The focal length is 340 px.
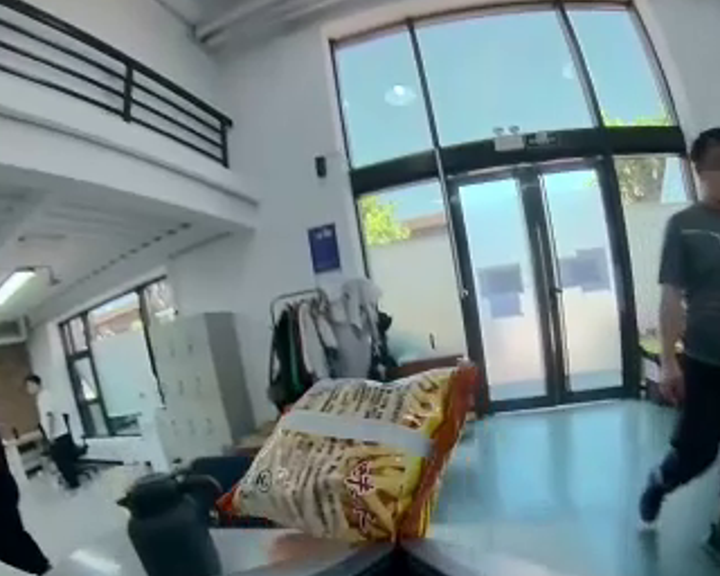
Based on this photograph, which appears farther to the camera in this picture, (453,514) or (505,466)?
(505,466)

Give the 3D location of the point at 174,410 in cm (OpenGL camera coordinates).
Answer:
(-205.3, -123.2, -336.4)

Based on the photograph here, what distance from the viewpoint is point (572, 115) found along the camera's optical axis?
9.639 ft

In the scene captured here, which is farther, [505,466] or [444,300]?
[444,300]

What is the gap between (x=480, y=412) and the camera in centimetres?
304.5

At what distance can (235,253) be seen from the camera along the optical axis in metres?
3.644

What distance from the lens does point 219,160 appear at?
139.41 inches

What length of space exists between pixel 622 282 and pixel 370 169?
265.8cm

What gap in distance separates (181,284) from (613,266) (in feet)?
15.015

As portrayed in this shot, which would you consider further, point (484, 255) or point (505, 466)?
point (484, 255)

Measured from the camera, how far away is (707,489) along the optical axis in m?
1.044

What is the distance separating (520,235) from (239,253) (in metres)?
2.811

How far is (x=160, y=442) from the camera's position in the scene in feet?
11.306

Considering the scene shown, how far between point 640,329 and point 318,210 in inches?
129.65

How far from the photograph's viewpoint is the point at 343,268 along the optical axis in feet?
10.650

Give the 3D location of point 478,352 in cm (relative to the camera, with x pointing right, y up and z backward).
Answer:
(112.1, -58.4, -307.5)

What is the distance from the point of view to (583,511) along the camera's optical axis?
124.6cm
